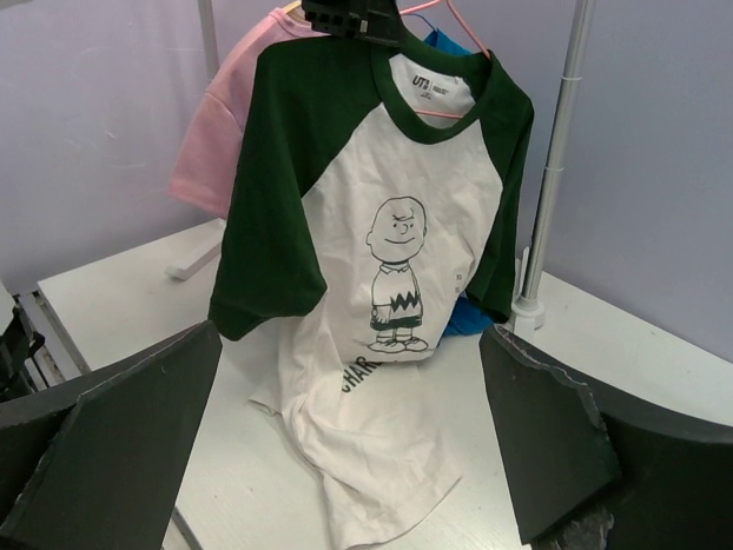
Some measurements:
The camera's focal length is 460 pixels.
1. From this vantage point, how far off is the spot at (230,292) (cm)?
Close to 49 cm.
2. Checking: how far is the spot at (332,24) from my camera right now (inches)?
I'd say 16 in.
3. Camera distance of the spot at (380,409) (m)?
Approximately 0.59 m.
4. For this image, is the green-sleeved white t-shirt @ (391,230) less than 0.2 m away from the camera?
No
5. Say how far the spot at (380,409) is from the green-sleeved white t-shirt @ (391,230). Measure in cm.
approx 23 cm
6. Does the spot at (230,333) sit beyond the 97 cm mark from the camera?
No
